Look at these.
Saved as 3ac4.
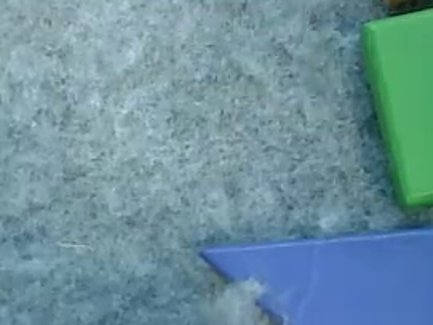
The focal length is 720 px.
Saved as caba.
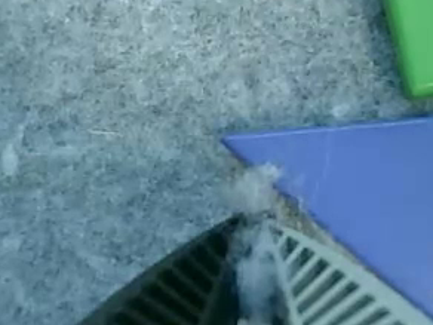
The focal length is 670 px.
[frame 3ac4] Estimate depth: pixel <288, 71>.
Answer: 14 centimeters.
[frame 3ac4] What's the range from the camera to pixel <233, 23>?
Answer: 15 centimeters.
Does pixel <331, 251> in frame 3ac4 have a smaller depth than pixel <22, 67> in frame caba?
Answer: Yes.
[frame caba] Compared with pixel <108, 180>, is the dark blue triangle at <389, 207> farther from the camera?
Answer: No.
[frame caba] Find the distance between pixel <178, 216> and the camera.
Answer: 14 centimeters.
